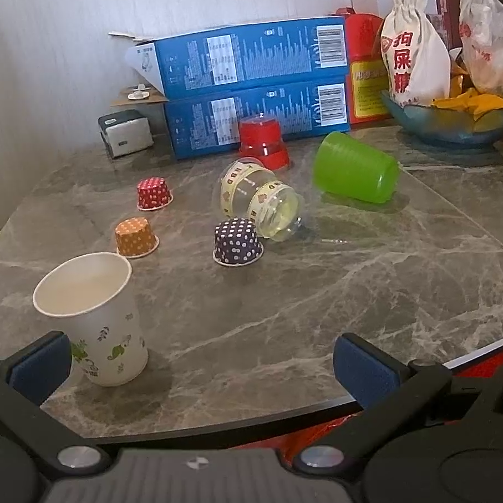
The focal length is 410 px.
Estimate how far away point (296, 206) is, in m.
0.408
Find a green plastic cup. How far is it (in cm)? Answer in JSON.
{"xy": [351, 169], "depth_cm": 43.4}
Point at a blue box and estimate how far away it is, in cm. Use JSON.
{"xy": [203, 124], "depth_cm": 66.7}
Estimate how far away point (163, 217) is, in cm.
52.1
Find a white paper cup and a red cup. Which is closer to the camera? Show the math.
White paper cup: pixel (76, 297), depth ≈ 29.8 cm
Red cup: pixel (258, 132), depth ≈ 56.2 cm
Depths: 29.8 < 56.2
Answer: white paper cup
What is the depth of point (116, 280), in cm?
29.2
